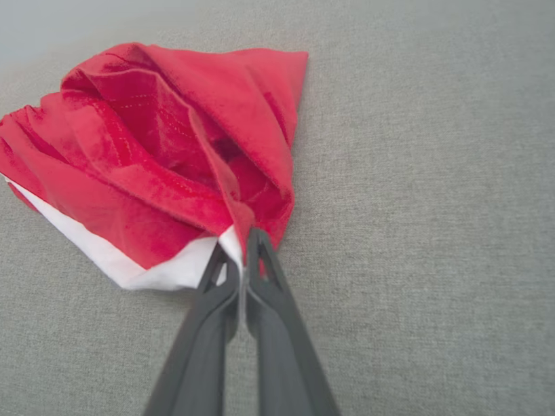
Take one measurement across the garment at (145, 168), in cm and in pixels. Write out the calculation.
Real size ≈ 11.7 cm
Endpoints: (141, 287), (151, 45)
Size in pixels = √((151 - 141)² + (287 - 45)²) = 242 px
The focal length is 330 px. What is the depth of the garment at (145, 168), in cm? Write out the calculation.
Distance = focal length · real size / size in pixels = 330 · 11.7 / 242 = 16.0 cm
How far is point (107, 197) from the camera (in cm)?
17.4
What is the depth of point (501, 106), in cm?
17.0
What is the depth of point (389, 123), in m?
0.188
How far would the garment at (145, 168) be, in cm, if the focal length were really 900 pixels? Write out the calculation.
Distance = focal length · real size / size in pixels = 900 · 11.7 / 242 = 43.5 cm
